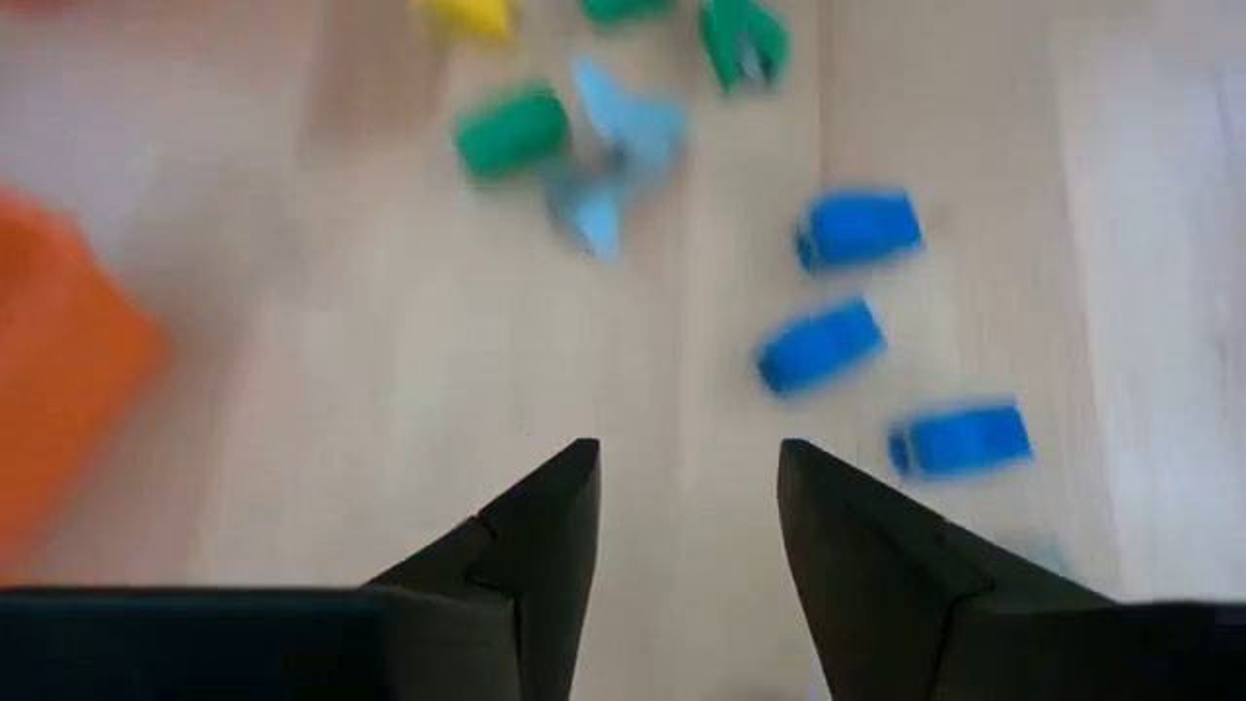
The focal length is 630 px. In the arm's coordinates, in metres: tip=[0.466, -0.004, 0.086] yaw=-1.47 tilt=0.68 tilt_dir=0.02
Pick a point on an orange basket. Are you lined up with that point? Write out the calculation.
Orange basket: pixel (84, 347)
Where the gripper would land, going straight down: (644, 512)
Error right in the picture ≈ -0.149 m
Error up in the picture ≈ 0.037 m
Picture right, in the arm's axes = (cos(yaw), sin(yaw)) = (cos(-1.47), sin(-1.47)) = (0.101, -0.995)
Picture up, in the arm's axes = (-sin(yaw), cos(yaw)) = (0.995, 0.101)
Move = error right * picture right + error up * picture up = -0.149 * (0.101, -0.995) + 0.037 * (0.995, 0.101) = (0.022, 0.152) m
Goal = tip + move = (0.466, -0.004) + (0.022, 0.152) = (0.488, 0.148) m
Distance to move = sqrt(0.022^2 + 0.152^2) = 0.154 m
Lined up (within 0.02 m)? 0.154 >= 0.02, so no
